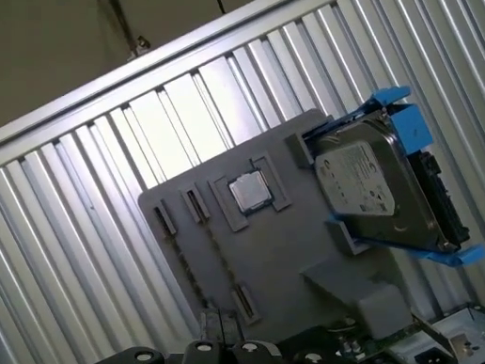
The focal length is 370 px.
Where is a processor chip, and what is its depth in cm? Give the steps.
Pixel: (249, 189)
Edges: (242, 175), (258, 208)
Span in the image = sqrt((258 - 242)**2 + (208 - 175)**2) = 37 px
Real span ~ 3.6 cm
Depth = focal length * real span / span in the image = 370 * 3.6 / 37 = 36.0 cm
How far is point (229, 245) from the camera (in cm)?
37.2
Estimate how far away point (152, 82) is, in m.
0.376
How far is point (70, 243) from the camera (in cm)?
37.9
